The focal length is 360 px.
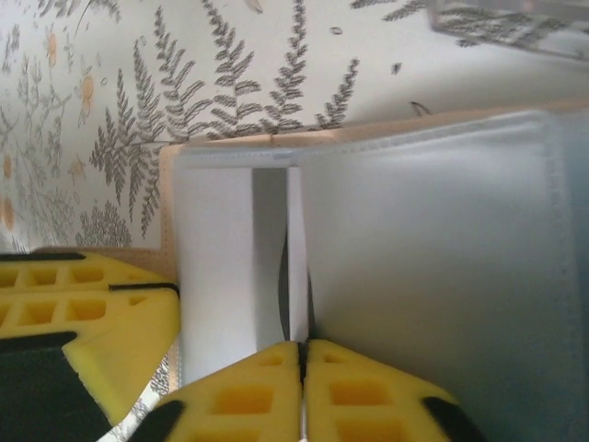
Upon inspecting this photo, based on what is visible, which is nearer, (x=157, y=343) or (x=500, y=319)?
(x=500, y=319)

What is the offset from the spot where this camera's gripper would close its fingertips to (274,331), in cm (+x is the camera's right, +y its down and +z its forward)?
(-0.8, -0.4, 0.9)

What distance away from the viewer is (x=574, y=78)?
2.40 inches

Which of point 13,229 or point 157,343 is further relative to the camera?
point 13,229

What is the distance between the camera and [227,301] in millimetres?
111

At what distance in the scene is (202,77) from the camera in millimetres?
125

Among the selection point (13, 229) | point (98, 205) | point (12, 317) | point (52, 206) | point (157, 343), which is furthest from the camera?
point (13, 229)

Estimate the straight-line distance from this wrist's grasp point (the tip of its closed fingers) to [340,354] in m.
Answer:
0.017

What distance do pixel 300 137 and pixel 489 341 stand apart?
2.59 inches

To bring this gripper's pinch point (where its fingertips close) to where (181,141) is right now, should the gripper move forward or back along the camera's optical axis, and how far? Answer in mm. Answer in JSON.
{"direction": "forward", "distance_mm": 41}

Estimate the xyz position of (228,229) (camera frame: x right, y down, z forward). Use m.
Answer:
(-0.021, 0.003, 0.108)

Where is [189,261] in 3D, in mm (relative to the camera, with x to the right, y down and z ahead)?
(-37, 14, 122)

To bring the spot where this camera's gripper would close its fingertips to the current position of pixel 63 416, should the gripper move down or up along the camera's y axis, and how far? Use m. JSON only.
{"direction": "down", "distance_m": 0.018}

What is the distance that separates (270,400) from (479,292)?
45 millimetres

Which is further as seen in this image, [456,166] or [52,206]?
[52,206]

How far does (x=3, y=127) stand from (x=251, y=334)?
12.34 inches

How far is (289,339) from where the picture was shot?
0.100 meters

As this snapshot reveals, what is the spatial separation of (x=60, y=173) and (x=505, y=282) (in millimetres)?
241

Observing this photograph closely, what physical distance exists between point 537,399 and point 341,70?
0.080m

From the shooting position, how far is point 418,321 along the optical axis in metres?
0.075

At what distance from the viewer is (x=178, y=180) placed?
0.122m

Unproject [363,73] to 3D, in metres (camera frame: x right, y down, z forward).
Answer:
(0.016, -0.035, 0.086)

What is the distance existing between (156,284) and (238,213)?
4.4 cm

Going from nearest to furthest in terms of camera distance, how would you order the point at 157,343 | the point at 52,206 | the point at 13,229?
the point at 157,343
the point at 52,206
the point at 13,229

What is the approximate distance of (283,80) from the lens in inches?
4.00

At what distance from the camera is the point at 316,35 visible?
9.4cm

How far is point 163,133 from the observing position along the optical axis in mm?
142
